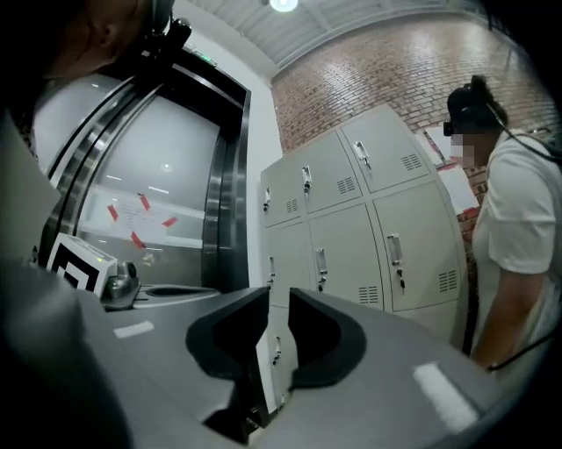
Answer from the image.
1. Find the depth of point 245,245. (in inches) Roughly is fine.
27in or so.
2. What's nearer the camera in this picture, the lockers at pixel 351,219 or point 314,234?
The lockers at pixel 351,219 sits closer.
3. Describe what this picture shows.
A fisheye view past dark gripper jaws shows a bank of pale metal lockers by a brick wall, with a glass door on the left and a person in a white shirt and dark cap on the right.
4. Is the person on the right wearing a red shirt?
No, it's white.
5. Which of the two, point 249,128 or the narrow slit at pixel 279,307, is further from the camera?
The more distant is point 249,128.
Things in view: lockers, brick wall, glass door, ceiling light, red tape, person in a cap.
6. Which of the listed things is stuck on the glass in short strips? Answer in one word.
Tape
